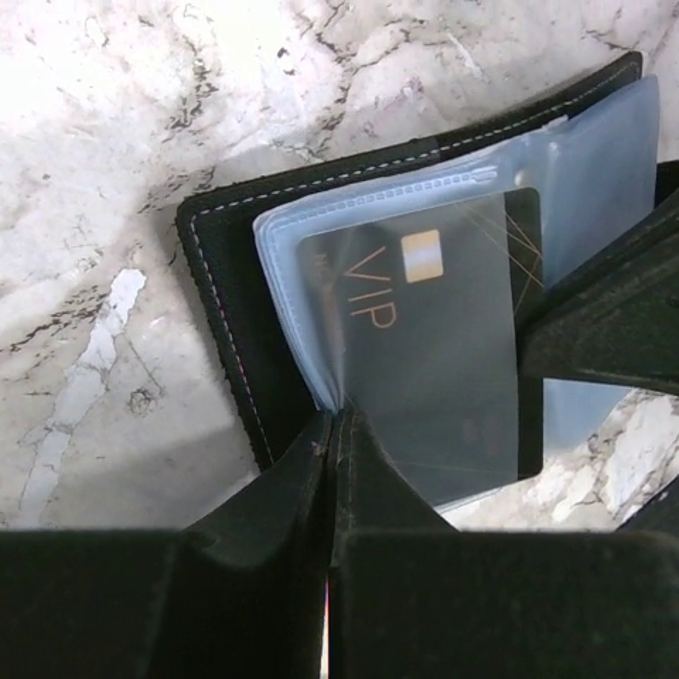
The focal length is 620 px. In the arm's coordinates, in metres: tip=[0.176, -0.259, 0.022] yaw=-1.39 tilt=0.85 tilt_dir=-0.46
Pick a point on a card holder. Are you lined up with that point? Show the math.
Card holder: at (217, 212)
Spot straight below the gripper: (306, 407)
Gap right in the picture ≈ -0.026 m
Gap up in the picture ≈ 0.049 m
Picture right, in the arm's axes = (cos(yaw), sin(yaw)) = (cos(-1.39), sin(-1.39)) = (0.180, -0.984)
Picture up, in the arm's axes = (-sin(yaw), cos(yaw)) = (0.984, 0.180)
Move = gap right · picture right + gap up · picture up = -0.026 · (0.180, -0.984) + 0.049 · (0.984, 0.180) = (0.044, 0.034) m
New position = tip + move = (0.176, -0.259) + (0.044, 0.034) = (0.220, -0.225) m
Distance to move = √(0.044² + 0.034²) = 0.056 m
Lined up (within 0.02 m)? 0.056 ≥ 0.02, so no
